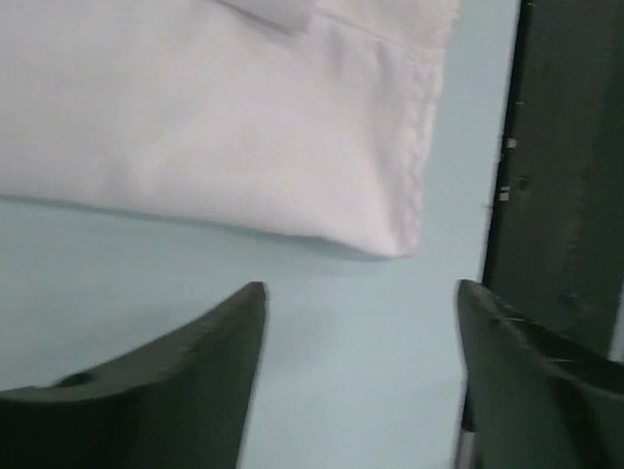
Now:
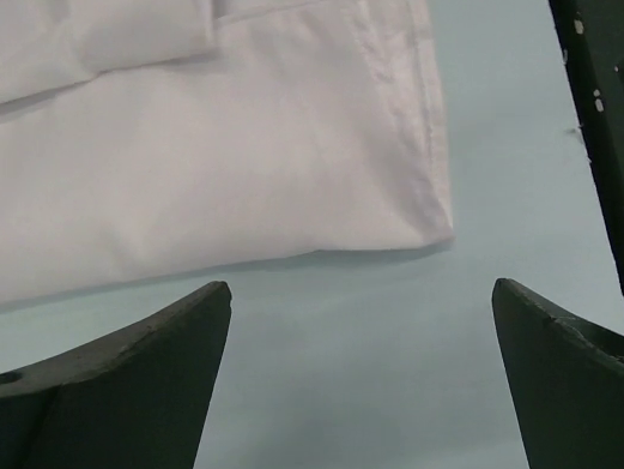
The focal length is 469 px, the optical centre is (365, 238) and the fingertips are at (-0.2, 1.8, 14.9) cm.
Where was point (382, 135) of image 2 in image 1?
[395, 165]
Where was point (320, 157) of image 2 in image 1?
[341, 160]
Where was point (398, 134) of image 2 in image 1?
[408, 171]
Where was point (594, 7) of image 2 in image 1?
[522, 135]
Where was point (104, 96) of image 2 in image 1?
[158, 3]
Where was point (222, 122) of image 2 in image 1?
[271, 92]
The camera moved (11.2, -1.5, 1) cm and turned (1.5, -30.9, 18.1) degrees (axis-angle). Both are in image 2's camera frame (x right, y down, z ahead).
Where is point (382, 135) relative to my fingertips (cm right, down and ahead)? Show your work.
Match in image 1: (395, 165)
Lens distortion: small
Without the rotation = (395, 165) rotated by (-1.5, 30.9, -18.1) degrees = (652, 113)
Parallax in x = 652 - 382 = 270 px
Pixels from centre = 652 - 365 = 287 px
Depth = (focal length · move right - pixels from centre · move ahead) / parallax = (469 · 11.2 - 287 · 1) / 270 = (5252.8 - 287) / 270 = 4965.8 / 270 = 18.4 cm
Right of the camera = (x - centre x) · depth / focal length = (382 - 365) · 18.4 / 469 = 0.7 cm
Down from the camera = (y - centre y) · depth / focal length = (135 - 238) · 18.4 / 469 = -4.0 cm
Offset = (right, down, depth) - fingertips = (0.7, -4.0, 18.4) - (-0.2, 1.8, 14.9) = (0.9, -5.8, 3.5) cm
Would the fingertips close on that exact spot? no
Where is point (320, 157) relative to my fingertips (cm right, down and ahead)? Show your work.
Match in image 1: (341, 160)
Lens distortion: small
Without the rotation = (341, 160) rotated by (-1.5, 30.9, -18.1) degrees = (583, 134)
Parallax in x = 583 - 320 = 263 px
Pixels from centre = 583 - 365 = 218 px
Depth = (focal length · move right - pixels from centre · move ahead) / parallax = (469 · 11.2 - 218 · 1) / 263 = (5252.8 - 218) / 263 = 5034.8 / 263 = 19.1 cm
Right of the camera = (x - centre x) · depth / focal length = (320 - 365) · 19.1 / 469 = -1.8 cm
Down from the camera = (y - centre y) · depth / focal length = (157 - 238) · 19.1 / 469 = -3.3 cm
Offset = (right, down, depth) - fingertips = (-1.8, -3.3, 19.1) - (-0.2, 1.8, 14.9) = (-1.6, -5.1, 4.2) cm
Would the fingertips close on that exact spot? no
